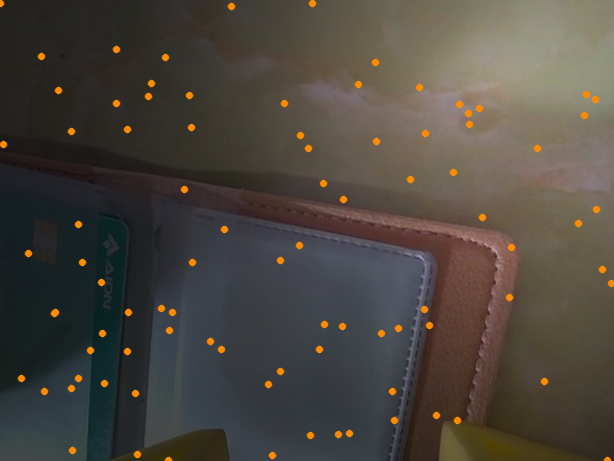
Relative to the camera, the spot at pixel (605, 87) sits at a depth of 3 inches.
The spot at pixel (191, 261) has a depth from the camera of 5 inches.
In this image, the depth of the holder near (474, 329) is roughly 4 inches.
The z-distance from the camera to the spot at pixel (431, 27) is 4 inches.
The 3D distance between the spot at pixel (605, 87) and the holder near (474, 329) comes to 2 inches.
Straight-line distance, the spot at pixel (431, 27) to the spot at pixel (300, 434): 4 inches.
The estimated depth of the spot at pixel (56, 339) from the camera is 5 inches.
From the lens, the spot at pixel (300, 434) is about 4 inches away.
